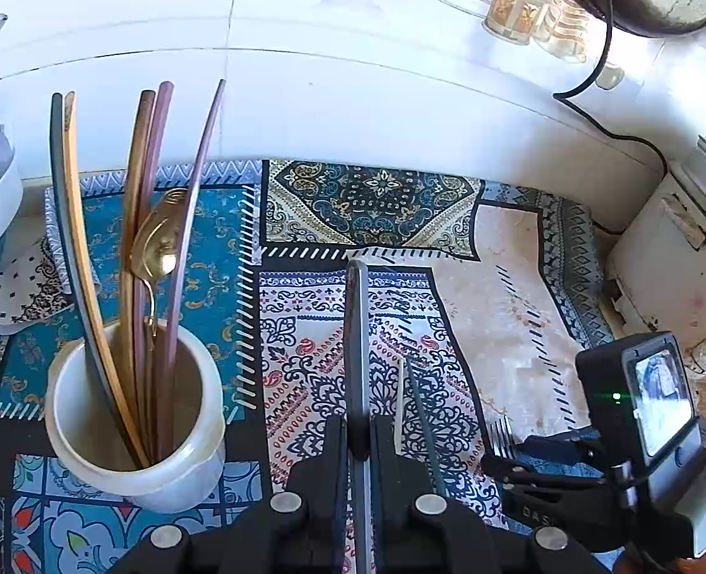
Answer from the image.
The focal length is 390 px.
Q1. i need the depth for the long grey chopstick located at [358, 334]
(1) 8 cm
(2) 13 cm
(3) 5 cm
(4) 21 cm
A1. (2)

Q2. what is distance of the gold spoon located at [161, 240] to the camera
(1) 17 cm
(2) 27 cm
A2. (1)

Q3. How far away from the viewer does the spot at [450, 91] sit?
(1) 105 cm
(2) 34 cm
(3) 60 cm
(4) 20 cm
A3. (2)

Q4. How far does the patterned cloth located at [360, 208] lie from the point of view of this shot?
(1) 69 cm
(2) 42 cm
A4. (2)

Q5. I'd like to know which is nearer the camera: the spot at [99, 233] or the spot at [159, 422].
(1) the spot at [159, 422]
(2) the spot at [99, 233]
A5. (1)

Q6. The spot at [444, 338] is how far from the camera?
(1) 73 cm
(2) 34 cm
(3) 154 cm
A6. (2)

